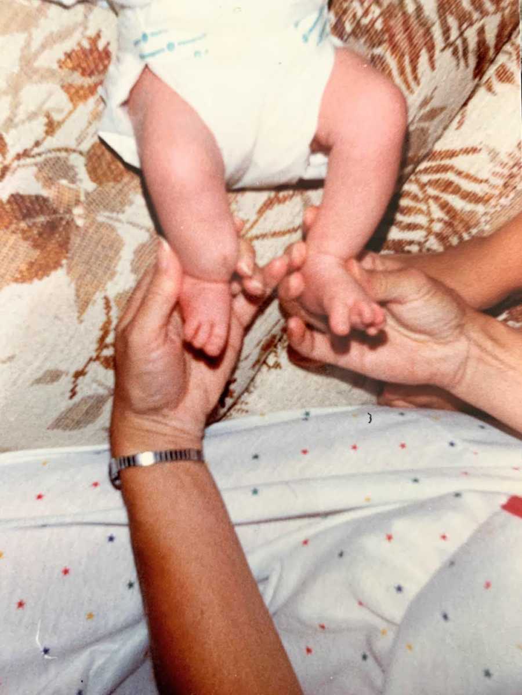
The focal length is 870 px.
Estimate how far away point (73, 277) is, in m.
0.51
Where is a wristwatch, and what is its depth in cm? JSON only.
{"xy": [149, 461], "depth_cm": 53.3}
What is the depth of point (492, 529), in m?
0.51
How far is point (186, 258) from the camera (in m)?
0.52
